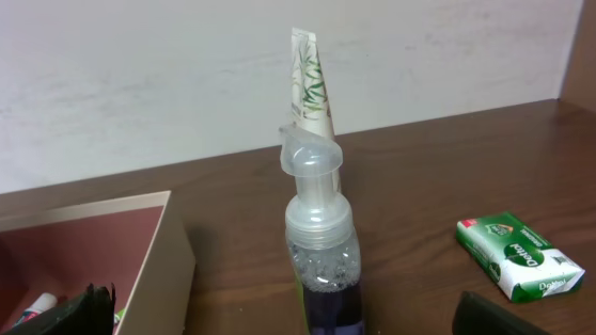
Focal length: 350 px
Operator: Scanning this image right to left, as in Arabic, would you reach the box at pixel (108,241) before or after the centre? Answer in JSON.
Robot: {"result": "after"}
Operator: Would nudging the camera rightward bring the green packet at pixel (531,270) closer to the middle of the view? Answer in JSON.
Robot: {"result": "yes"}
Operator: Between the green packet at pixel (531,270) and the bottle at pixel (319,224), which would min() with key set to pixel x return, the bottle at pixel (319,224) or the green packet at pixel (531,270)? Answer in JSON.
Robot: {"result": "the bottle"}
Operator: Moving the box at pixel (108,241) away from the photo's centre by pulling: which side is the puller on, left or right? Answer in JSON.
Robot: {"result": "left"}
